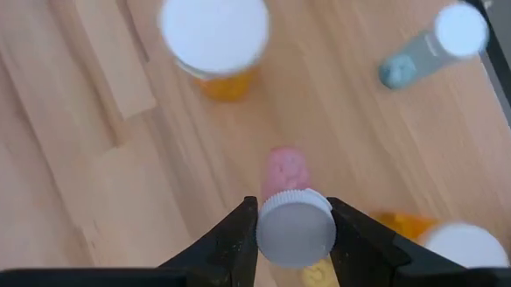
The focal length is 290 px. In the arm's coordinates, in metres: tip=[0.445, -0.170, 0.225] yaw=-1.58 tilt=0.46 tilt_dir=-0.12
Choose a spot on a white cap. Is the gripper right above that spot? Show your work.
White cap: pixel (296, 229)
Where the gripper would land: (296, 206)
Offset right in the picture ≈ -0.003 m
Offset up in the picture ≈ -0.005 m
Picture right, in the arm's axes = (cos(yaw), sin(yaw)) = (cos(-1.58), sin(-1.58)) = (-0.009, -1.000)
Picture up, in the arm's axes = (-sin(yaw), cos(yaw)) = (1.000, -0.009)
Move = offset right × picture right + offset up × picture up = -0.003 × (-0.009, -1.000) + (-0.005) × (1.000, -0.009) = (-0.005, 0.003) m
Target = tip + move = (0.445, -0.170) + (-0.005, 0.003) = (0.440, -0.167) m
Length of the move = √((-0.005)² + 0.003²) = 0.006 m
Lined up (within 0.02 m)? 0.006 < 0.02, so yes
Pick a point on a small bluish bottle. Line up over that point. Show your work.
Small bluish bottle: pixel (428, 52)
Where the gripper would land: (296, 206)
Offset right in the picture ≈ 0.072 m
Offset up in the picture ≈ 0.076 m
Picture right, in the arm's axes = (cos(yaw), sin(yaw)) = (cos(-1.58), sin(-1.58)) = (-0.009, -1.000)
Picture up, in the arm's axes = (-sin(yaw), cos(yaw)) = (1.000, -0.009)
Move = offset right × picture right + offset up × picture up = 0.072 × (-0.009, -1.000) + 0.076 × (1.000, -0.009) = (0.075, -0.073) m
Target = tip + move = (0.445, -0.170) + (0.075, -0.073) = (0.520, -0.243) m
Length of the move = √(0.075² + (-0.073)²) = 0.105 m
Lined up before the move (within 0.02 m)? 0.105 ≥ 0.02, so no
